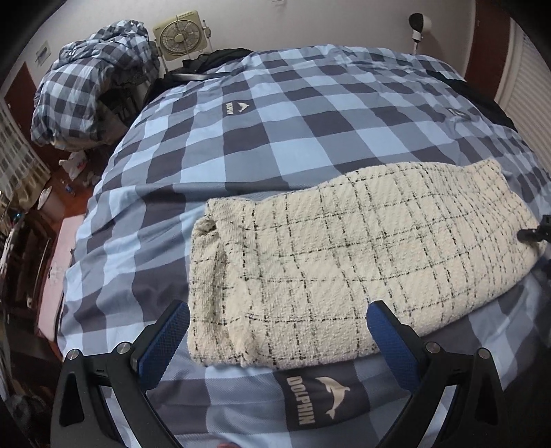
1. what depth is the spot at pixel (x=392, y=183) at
roughly 19.2cm
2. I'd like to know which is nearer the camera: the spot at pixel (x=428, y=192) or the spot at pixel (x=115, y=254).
the spot at pixel (x=428, y=192)
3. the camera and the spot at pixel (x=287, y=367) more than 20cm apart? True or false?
false
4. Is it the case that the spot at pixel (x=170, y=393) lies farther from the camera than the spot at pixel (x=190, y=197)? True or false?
false
